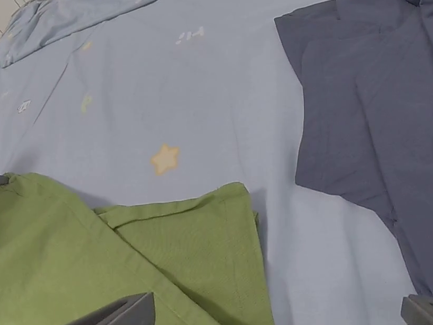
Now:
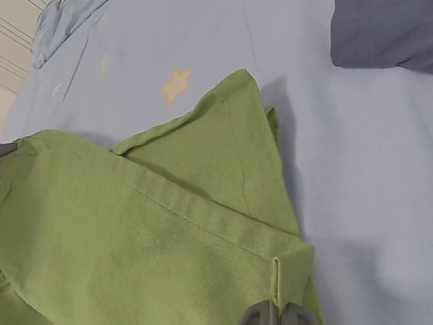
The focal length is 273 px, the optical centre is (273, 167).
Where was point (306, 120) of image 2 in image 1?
[272, 223]
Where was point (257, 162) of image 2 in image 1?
[237, 250]
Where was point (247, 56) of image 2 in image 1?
[233, 156]
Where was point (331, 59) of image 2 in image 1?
[295, 180]
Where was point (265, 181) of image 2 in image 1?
[242, 265]
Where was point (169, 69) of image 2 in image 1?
[159, 141]
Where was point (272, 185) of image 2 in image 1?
[247, 269]
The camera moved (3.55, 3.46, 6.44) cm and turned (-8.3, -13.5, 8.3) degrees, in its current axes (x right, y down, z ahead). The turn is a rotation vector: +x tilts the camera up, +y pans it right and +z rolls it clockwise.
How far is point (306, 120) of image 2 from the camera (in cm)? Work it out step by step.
In image 1: (272, 223)
Lens distortion: small
With the camera's turn undone = (272, 223) rotated by (8.3, 13.5, -8.3) degrees = (342, 179)
Shift in y = 179 − 120 = 59 px
Pixels from centre = 179 − 167 = 12 px
Depth = (focal length × move down − pixels from centre × move ahead) / shift = (273 × 3.46 − 12 × 6.44) / 59 = (944.58 − 77.28) / 59 = 867.3 / 59 = 14.7 cm
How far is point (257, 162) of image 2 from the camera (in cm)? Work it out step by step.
In image 1: (237, 250)
Lens distortion: small
With the camera's turn undone = (237, 250) rotated by (8.3, 13.5, -8.3) degrees = (311, 208)
Shift in x = 311 − 257 = 54 px
Pixels from centre = 311 − 273 = 38 px
Depth = (focal length × move right − pixels from centre × move ahead) / shift = (273 × 3.55 − 38 × 6.44) / 54 = (969.15 − 244.72) / 54 = 724.43 / 54 = 13.4 cm
